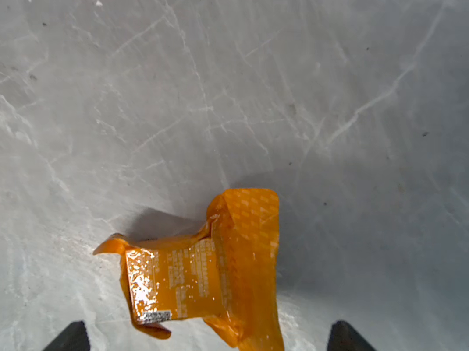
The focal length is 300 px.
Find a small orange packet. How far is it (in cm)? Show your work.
Location: (206, 274)
Edge pixels: (121, 285), (275, 278)
Span in the image = sqrt((275 - 121)^2 + (285 - 278)^2) = 154 px
Actual span ≈ 6.7 cm
Depth = focal length * actual span / span in the image = 300 * 6.7 / 154 = 13.1 cm
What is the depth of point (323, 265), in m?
0.140
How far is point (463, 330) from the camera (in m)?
0.135
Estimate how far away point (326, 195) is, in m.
0.139
